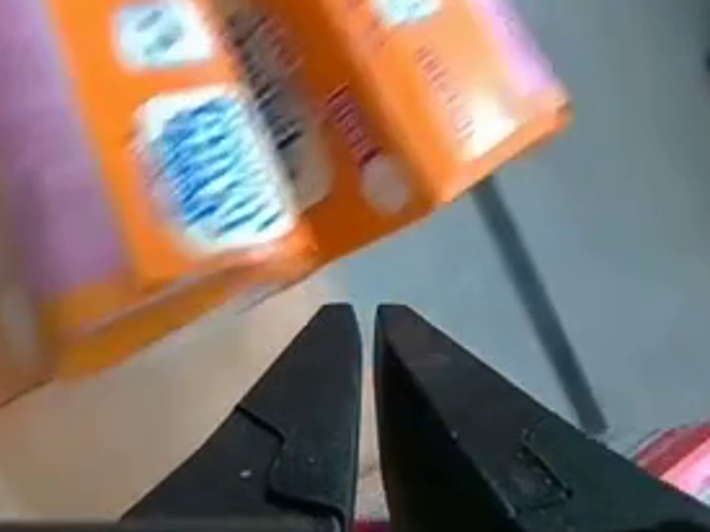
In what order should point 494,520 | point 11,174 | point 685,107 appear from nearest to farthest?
point 494,520, point 11,174, point 685,107

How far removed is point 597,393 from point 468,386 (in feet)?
5.72

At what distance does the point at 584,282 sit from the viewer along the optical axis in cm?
180.8

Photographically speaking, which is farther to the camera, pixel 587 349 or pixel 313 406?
pixel 587 349

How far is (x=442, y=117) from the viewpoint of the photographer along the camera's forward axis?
0.14 m

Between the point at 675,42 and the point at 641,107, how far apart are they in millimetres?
296

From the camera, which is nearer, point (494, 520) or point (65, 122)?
point (494, 520)

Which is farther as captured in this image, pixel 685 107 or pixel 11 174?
pixel 685 107

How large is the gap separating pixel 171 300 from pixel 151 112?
25mm

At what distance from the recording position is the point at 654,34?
7.240 feet

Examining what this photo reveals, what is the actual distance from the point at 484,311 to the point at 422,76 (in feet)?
4.98

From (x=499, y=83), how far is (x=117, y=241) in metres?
0.08

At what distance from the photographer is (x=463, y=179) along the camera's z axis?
0.466 ft

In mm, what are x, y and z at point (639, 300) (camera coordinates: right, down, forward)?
(620, 74, 1891)

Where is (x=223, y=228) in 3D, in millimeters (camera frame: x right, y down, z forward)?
(-17, -5, 110)

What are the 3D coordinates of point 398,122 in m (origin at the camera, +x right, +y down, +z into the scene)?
(0.007, -0.024, 0.138)

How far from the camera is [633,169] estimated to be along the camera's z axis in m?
2.01

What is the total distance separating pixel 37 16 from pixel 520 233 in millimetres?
1682

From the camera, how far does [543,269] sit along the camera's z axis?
1750 mm

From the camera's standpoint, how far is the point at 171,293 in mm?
106

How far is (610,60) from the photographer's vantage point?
81.57 inches

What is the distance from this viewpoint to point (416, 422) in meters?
0.08

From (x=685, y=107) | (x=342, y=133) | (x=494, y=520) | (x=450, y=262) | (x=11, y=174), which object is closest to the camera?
(x=494, y=520)
